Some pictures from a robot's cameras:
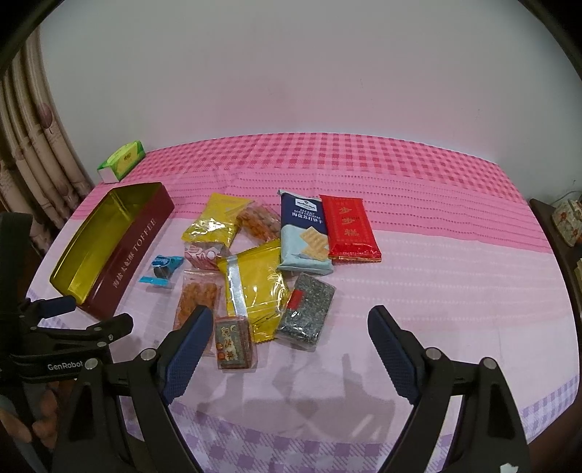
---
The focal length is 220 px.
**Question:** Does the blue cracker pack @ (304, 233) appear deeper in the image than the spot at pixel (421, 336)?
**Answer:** yes

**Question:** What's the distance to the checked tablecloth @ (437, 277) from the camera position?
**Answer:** around 21.5 cm

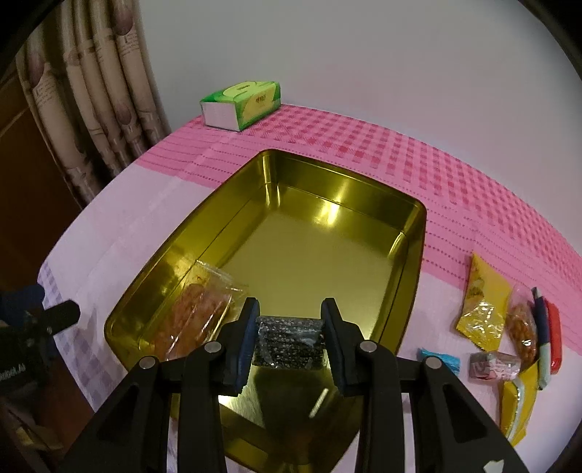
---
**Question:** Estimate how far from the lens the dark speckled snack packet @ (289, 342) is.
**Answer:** around 10.0 cm

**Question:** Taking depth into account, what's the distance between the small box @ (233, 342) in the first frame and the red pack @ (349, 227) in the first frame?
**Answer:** around 17.4 cm

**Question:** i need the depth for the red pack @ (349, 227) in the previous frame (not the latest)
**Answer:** around 25.2 cm

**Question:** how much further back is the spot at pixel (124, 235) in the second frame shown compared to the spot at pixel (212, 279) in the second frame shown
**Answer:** around 4.5 cm

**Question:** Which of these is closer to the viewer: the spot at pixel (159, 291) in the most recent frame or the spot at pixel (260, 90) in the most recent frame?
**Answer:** the spot at pixel (159, 291) in the most recent frame

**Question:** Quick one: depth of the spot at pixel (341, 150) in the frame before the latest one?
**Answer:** around 39.9 cm

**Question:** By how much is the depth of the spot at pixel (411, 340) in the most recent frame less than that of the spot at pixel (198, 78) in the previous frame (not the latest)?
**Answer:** 23.1 cm

